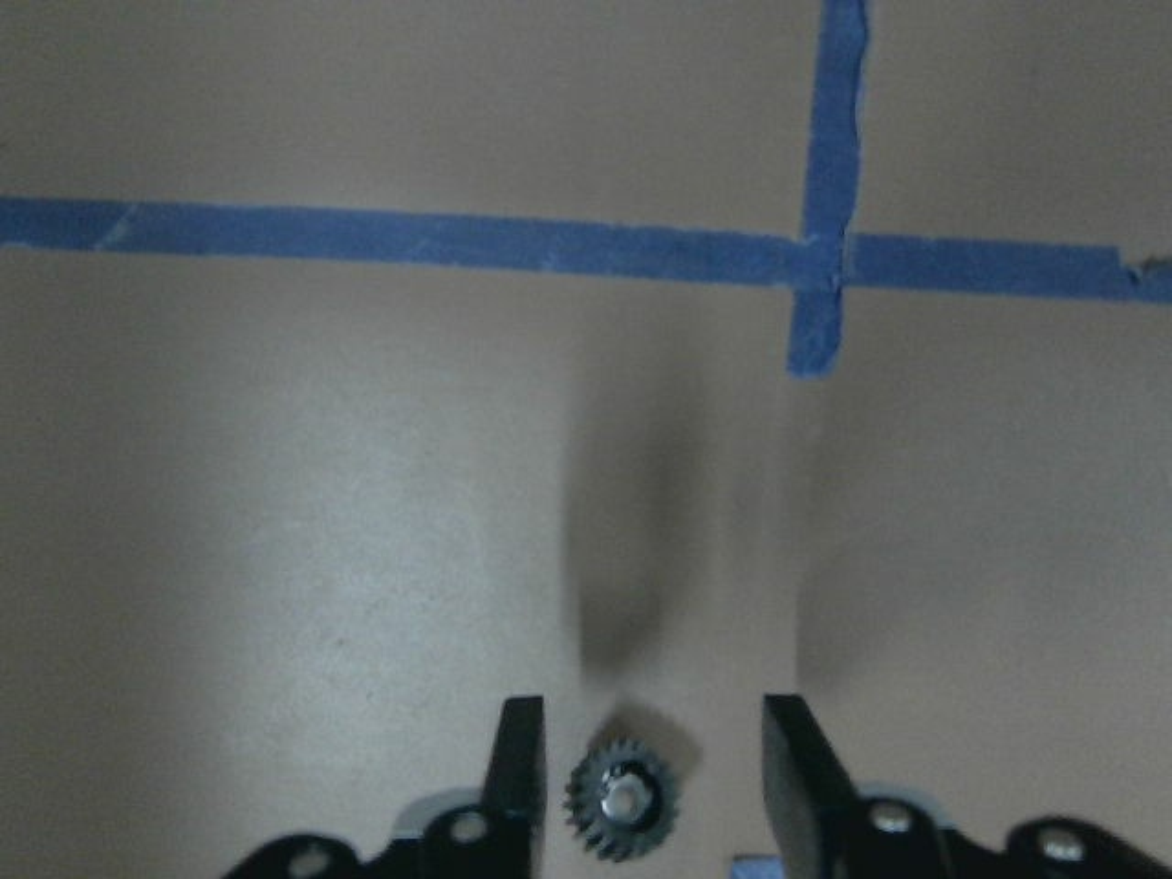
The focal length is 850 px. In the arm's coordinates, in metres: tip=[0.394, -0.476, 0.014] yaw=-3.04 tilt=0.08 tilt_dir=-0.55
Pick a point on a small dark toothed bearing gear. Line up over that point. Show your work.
Small dark toothed bearing gear: pixel (619, 788)
Going straight down, the gripper lands at: (651, 708)
Offset right in the image ≈ -0.008 m
Offset up in the image ≈ -0.016 m
Image right, in the arm's axes = (cos(yaw), sin(yaw)) = (cos(-3.04), sin(-3.04)) = (-0.995, -0.101)
Image up, in the arm's axes = (-sin(yaw), cos(yaw)) = (0.101, -0.995)
Move = offset right · image right + offset up · image up = -0.008 · (-0.995, -0.101) + (-0.016) · (0.101, -0.995) = (0.006, 0.017) m
Target = tip + move = (0.394, -0.476) + (0.006, 0.017) = (0.400, -0.459) m
Distance to move = √(0.006² + 0.017²) = 0.018 m
Lined up before the move (within 0.02 m)? 0.018 < 0.02, so yes
